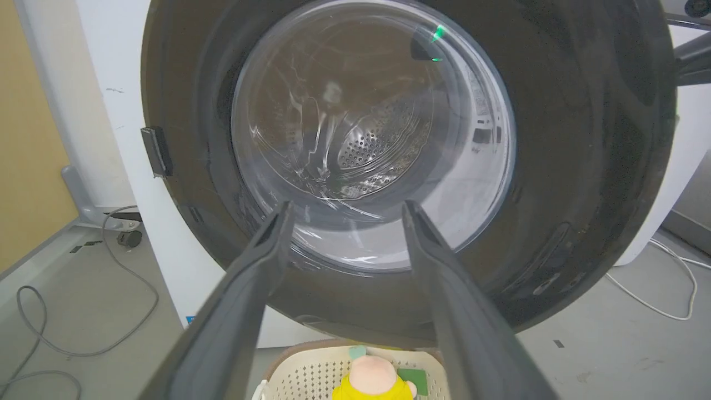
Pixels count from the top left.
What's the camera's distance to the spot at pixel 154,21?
around 25.7 centimetres
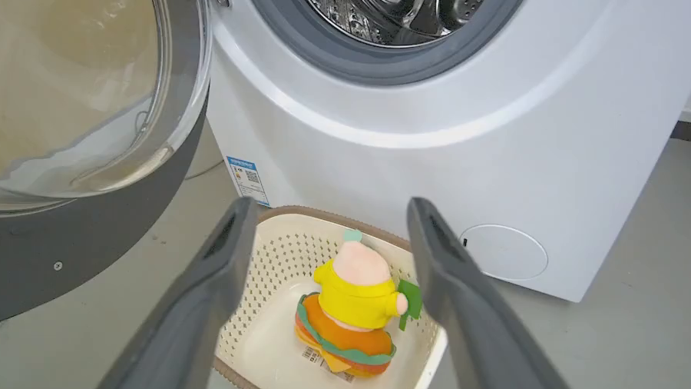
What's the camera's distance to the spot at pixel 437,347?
around 36.3 centimetres
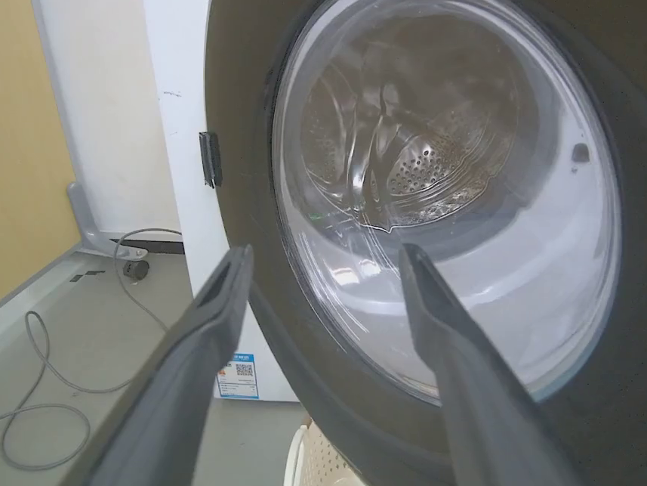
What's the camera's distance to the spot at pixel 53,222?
around 95.3 centimetres
